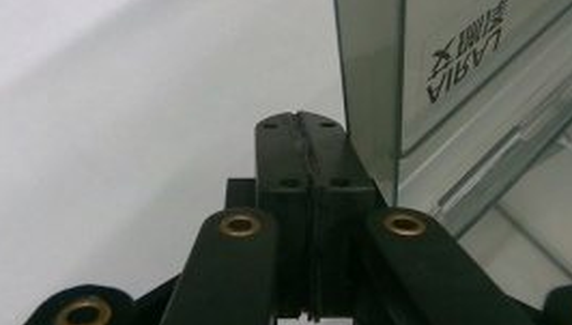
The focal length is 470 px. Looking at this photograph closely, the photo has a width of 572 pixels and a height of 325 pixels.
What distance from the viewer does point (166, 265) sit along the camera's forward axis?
0.465ft

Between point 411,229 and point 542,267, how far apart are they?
0.304 ft

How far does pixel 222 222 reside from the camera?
0.257ft

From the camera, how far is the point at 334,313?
89 millimetres

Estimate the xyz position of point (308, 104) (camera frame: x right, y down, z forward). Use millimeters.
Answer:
(8, -20, 167)

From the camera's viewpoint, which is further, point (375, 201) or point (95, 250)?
point (95, 250)

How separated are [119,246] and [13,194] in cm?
4.0

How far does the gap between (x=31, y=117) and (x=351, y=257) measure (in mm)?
128

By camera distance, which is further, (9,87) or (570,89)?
(9,87)

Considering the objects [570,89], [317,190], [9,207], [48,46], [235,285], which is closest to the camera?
[235,285]

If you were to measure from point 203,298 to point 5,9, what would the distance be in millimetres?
168

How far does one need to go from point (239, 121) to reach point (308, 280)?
85 millimetres

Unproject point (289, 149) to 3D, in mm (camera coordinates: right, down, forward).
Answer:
(1, -3, 99)

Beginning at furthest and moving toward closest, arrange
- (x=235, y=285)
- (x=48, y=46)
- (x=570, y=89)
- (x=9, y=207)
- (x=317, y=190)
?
(x=48, y=46) > (x=9, y=207) > (x=570, y=89) > (x=317, y=190) > (x=235, y=285)

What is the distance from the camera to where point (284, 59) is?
173 millimetres

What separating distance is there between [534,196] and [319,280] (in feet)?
0.27

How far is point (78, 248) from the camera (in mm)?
142

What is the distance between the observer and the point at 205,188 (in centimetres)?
15.2

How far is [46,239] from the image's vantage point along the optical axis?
0.467 feet

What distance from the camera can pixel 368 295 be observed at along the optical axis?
81 mm

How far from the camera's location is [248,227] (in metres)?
0.08

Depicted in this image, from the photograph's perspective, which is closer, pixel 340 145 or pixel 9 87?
pixel 340 145

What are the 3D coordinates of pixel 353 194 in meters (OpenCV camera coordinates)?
(0.012, 0.006, 0.084)
